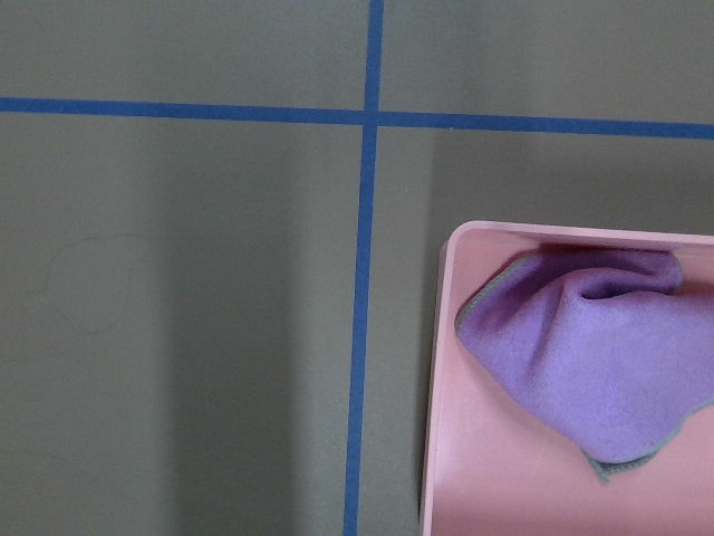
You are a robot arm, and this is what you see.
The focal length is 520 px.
**Question:** From the camera's viewpoint, is the cloth at (591, 345) closer in than the spot at (1, 232)? Return a boolean.
**Answer:** true

**Question:** Tell me the distance from the viewpoint to the spot at (384, 195). Use cm. Reply in plain English.
**Answer:** Roughly 36.3 cm from the viewpoint.

**Question:** Report the depth value at the spot at (606, 225). Use cm. Reply in plain English.
**Answer:** About 36.0 cm.

**Question:** Not the pixel distance, the real one: how far is the cloth at (591, 345) from the spot at (470, 97)? Use cm. Reply in plain English.
**Answer:** I'd say 18.2 cm.

**Question:** Would the spot at (470, 97) be more than 85 cm from the camera in this shot? Return a boolean.
**Answer:** false

**Question:** distance from camera to the spot at (193, 44)? Use cm. Reply in plain English.
**Answer:** Depth: 36.0 cm.

**Question:** Estimate the camera's range to the spot at (345, 394). Use cm. Reply in plain English.
**Answer:** The camera is 37.3 cm from the spot at (345, 394).

**Question:** The spot at (94, 139) — depth? Use cm. Reply in plain English.
**Answer:** The spot at (94, 139) sits about 36.7 cm away.

